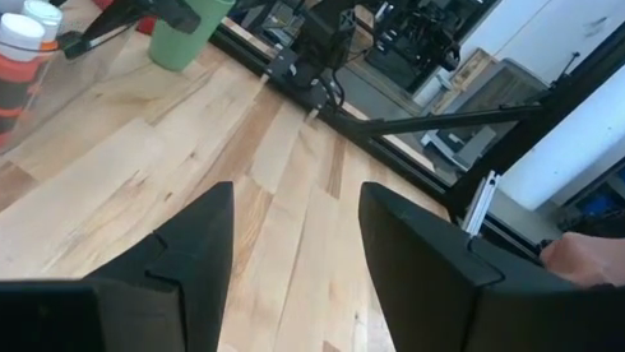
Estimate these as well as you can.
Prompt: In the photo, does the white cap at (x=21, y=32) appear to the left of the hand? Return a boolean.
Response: True

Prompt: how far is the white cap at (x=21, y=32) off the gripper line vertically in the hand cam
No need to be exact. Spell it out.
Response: Up: two centimetres.

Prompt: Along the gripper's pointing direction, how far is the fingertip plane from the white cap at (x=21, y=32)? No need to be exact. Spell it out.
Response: Eighteen centimetres.

